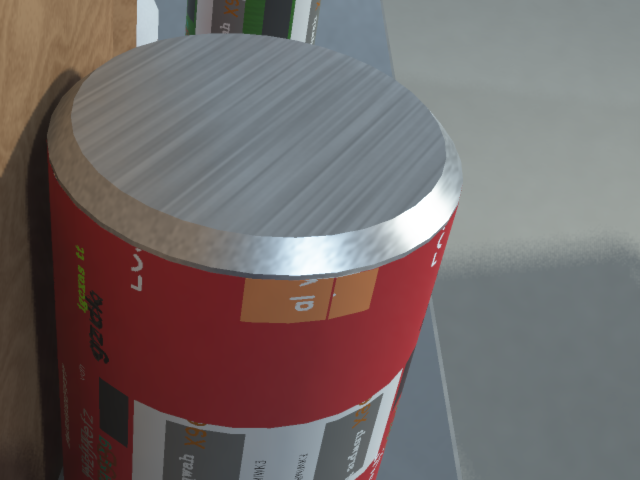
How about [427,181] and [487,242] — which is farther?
[487,242]

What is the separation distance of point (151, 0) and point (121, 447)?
6.45 inches

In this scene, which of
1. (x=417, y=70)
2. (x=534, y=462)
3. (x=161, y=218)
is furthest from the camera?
(x=417, y=70)

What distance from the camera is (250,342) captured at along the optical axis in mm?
143

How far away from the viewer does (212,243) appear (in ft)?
0.44

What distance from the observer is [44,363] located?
0.19m

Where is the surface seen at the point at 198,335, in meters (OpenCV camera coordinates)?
(-0.019, 0.015, 0.143)

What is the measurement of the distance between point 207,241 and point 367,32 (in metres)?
0.33

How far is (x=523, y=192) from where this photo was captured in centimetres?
190.9

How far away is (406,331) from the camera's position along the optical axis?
0.16 metres

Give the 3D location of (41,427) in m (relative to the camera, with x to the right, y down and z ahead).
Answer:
(-0.061, 0.041, 0.198)

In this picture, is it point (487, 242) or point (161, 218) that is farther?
point (487, 242)

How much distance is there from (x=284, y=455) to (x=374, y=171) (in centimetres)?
5.4

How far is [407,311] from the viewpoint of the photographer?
157 millimetres

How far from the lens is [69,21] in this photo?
171 millimetres

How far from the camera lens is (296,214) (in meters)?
0.14

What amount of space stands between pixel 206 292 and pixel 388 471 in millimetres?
123
